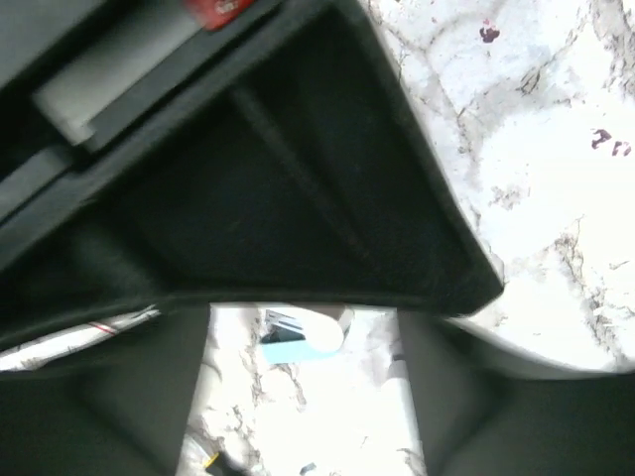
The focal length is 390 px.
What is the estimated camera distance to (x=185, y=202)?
0.233 feet

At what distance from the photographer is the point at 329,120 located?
69 mm

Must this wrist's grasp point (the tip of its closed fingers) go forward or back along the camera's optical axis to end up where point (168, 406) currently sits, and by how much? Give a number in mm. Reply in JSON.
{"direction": "back", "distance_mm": 31}

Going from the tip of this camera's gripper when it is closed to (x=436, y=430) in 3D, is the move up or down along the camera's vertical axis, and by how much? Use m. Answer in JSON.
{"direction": "down", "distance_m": 0.037}

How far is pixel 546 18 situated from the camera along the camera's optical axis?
7.69 inches

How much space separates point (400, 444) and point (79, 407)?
254 mm

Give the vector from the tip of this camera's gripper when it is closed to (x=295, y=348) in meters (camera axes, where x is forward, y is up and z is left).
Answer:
(0.108, -0.051, 0.010)

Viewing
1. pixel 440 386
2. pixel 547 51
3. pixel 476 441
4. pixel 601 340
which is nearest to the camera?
pixel 476 441

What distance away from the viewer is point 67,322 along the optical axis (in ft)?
0.219

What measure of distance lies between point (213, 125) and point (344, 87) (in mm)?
24

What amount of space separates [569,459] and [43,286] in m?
0.091

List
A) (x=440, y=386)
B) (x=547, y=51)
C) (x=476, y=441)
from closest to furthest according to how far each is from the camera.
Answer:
(x=476, y=441) < (x=440, y=386) < (x=547, y=51)

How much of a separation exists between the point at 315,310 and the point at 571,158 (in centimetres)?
16.8

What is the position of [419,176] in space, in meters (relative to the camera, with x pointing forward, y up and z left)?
(0.075, 0.013, -0.019)

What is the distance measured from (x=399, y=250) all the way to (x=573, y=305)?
19.5 centimetres

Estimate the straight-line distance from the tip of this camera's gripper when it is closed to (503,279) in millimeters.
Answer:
141

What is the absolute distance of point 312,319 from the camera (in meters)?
0.244

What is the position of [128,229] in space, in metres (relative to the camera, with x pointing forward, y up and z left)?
(0.070, 0.002, 0.035)

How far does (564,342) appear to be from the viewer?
0.228 meters

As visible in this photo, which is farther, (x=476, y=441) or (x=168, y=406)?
(x=168, y=406)

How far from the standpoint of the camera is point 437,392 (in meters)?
0.114

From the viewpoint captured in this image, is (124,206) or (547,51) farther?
(547,51)

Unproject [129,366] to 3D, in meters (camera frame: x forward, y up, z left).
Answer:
(0.094, -0.030, 0.047)

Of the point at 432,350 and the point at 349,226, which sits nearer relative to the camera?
the point at 349,226

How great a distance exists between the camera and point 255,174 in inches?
2.80

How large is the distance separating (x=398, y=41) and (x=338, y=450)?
0.932 feet

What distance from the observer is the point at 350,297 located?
0.083m
